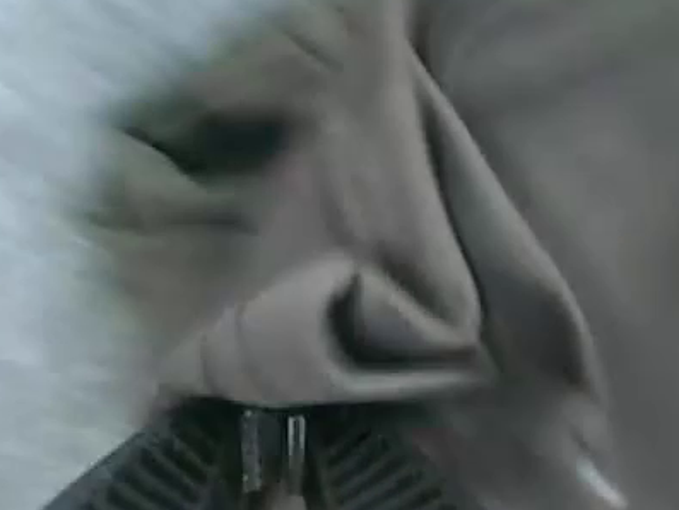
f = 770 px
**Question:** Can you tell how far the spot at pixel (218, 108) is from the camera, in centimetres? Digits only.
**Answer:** 14.3

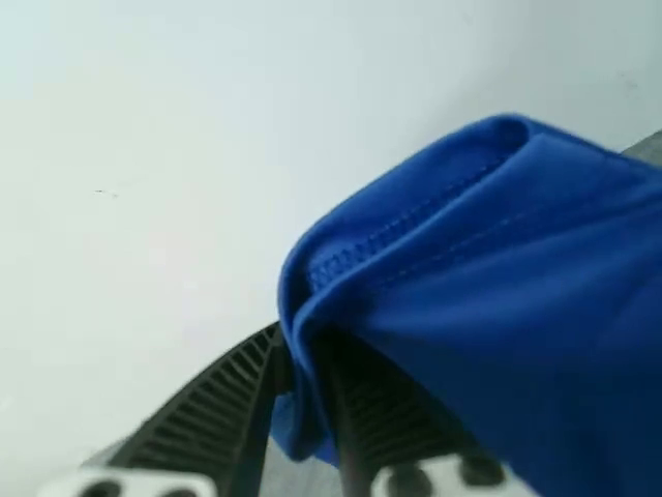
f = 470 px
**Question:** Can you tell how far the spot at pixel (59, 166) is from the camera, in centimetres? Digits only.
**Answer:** 24.8

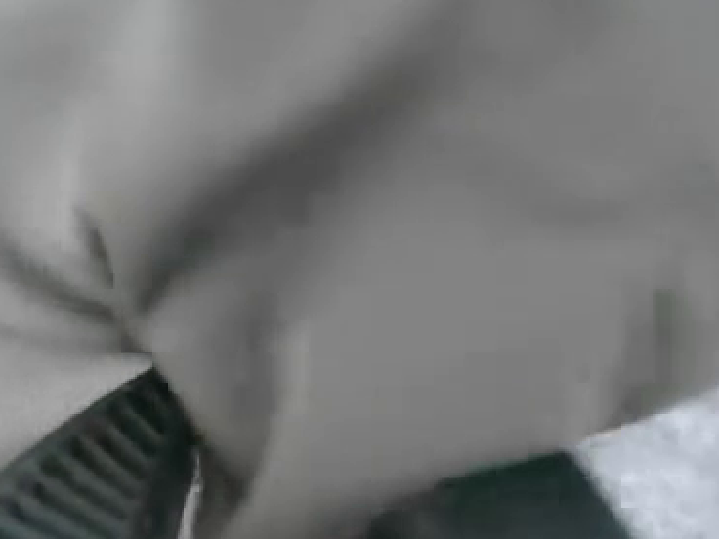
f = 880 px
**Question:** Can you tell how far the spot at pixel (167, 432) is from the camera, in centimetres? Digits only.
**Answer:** 11.0

